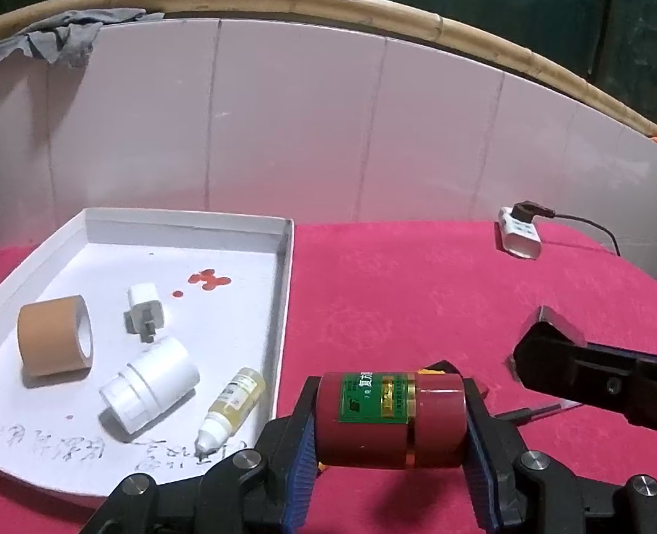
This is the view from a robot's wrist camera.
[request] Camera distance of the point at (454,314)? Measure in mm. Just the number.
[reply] 340
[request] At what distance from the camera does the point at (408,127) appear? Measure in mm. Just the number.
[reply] 467
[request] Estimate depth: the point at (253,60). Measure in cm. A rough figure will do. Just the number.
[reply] 37
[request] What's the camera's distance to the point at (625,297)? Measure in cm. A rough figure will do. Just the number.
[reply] 40
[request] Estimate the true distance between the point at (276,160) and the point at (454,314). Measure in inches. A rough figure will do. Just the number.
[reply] 10
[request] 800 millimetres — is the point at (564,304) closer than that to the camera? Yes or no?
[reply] yes
